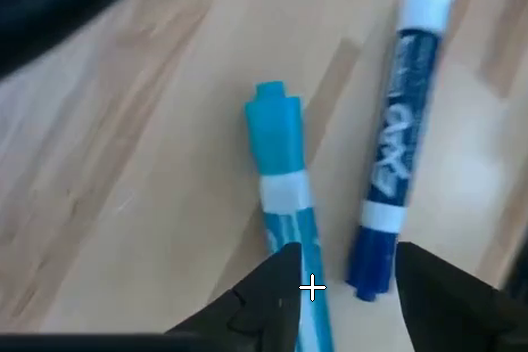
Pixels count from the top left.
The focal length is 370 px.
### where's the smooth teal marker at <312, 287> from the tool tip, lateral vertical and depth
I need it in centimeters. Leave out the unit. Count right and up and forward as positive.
-1.2, -1.7, 1.2

